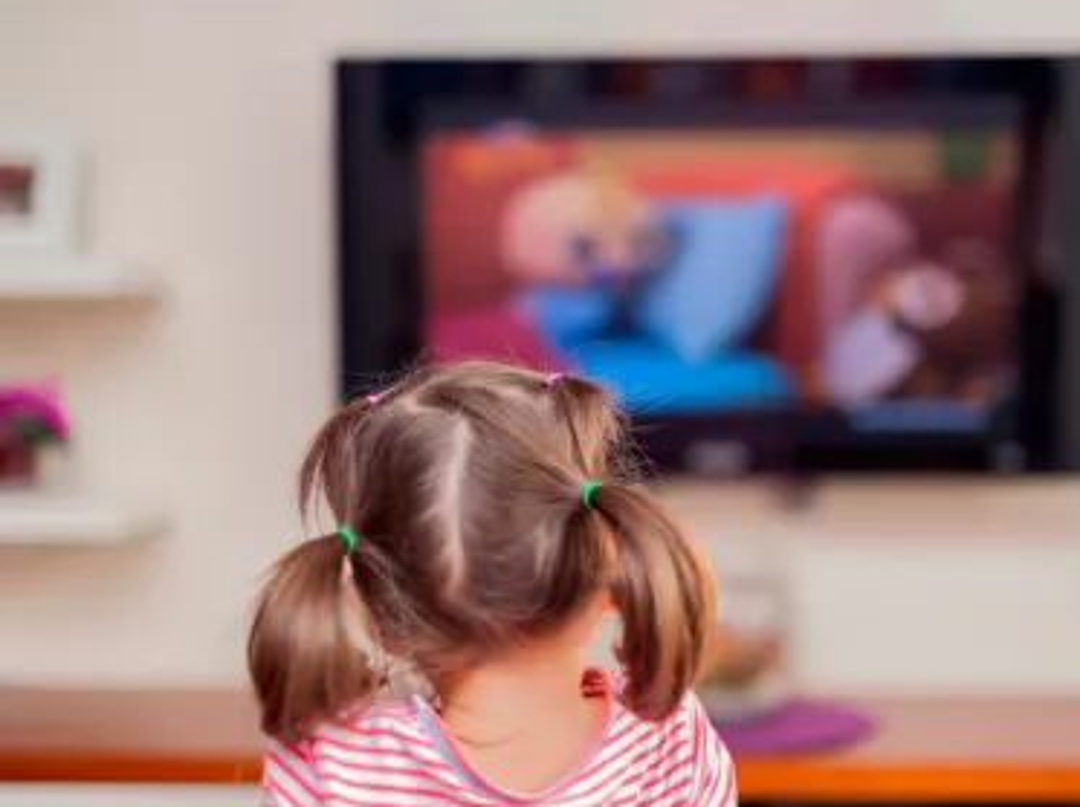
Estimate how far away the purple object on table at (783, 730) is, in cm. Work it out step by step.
Opposite edges: (716, 730), (874, 721)
Physical span ≈ 23.1 cm
Span in pixels = √((874 - 716)² + (730 - 721)²) = 158 px
Focal length ≈ 2040 px
Distance from the camera = focal length × physical span / span in pixels = 2040 × 23.1 / 158 = 298.3 cm
